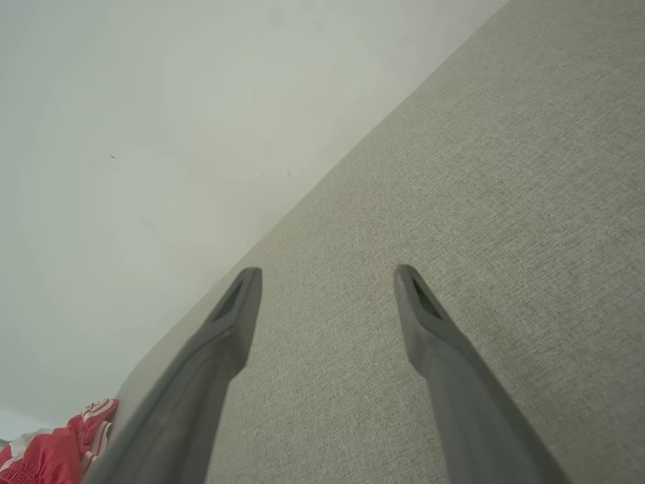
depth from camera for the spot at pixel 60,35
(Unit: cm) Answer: approximately 52.7 cm
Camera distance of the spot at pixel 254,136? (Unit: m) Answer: approximately 0.620 m
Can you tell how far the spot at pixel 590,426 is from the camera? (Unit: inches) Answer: approximately 4.6 in
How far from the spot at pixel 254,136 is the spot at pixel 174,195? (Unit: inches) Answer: approximately 7.9 in
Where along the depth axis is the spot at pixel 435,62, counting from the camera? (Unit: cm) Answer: approximately 56.7 cm
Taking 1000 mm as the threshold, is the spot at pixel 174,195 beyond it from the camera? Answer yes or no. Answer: no
